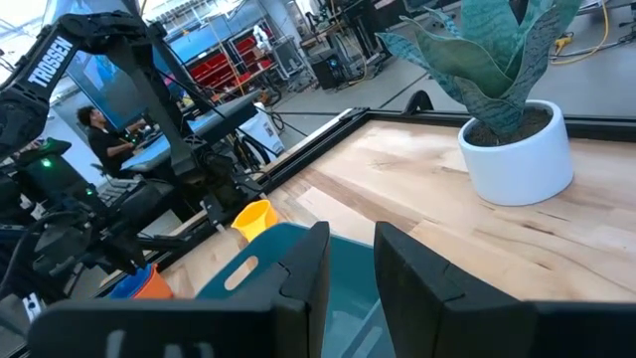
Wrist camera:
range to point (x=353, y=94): 431 cm
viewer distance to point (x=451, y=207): 39 cm
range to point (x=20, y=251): 54 cm
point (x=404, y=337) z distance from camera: 8 cm
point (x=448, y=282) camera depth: 7 cm
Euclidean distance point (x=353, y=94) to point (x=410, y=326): 441 cm
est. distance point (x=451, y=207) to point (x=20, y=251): 69 cm
